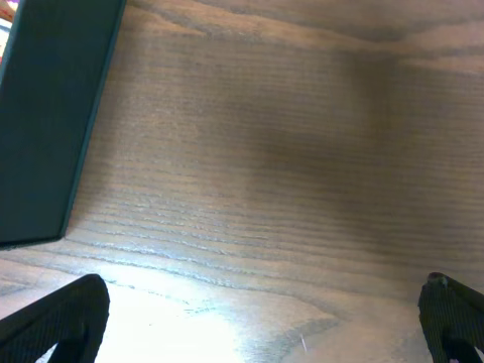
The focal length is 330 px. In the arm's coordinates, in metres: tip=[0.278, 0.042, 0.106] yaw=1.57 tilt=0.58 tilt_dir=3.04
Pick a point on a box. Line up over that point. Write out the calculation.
Box: pixel (16, 201)
Going straight down, the gripper lands at: (248, 260)
Offset right in the image ≈ -0.111 m
Offset up in the image ≈ 0.033 m
Image right, in the arm's axes = (cos(yaw), sin(yaw)) = (cos(1.57), sin(1.57)) = (0.001, 1.000)
Image up, in the arm's axes = (-sin(yaw), cos(yaw)) = (-1.000, 0.001)
Move = offset right × image right + offset up × image up = -0.111 × (0.001, 1.000) + 0.033 × (-1.000, 0.001) = (-0.033, -0.111) m
Goal = tip + move = (0.278, 0.042) + (-0.033, -0.111) = (0.245, -0.069) m
Distance to move = √((-0.033)² + (-0.111)²) = 0.116 m
Already lined up (within 0.02 m)? 0.116 ≥ 0.02, so no
